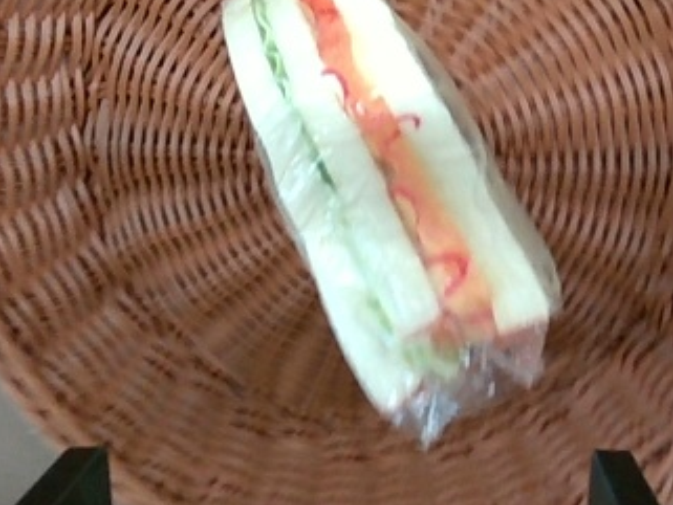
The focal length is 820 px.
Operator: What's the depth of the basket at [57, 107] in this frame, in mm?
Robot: 292 mm
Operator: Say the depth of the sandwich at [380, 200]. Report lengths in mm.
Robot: 201 mm
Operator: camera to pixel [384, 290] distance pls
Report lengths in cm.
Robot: 19.1 cm
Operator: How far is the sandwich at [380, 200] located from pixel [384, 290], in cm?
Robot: 2.4 cm
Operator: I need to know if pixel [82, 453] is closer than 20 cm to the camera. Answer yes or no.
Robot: yes
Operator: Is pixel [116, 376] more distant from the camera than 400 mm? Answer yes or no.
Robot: no
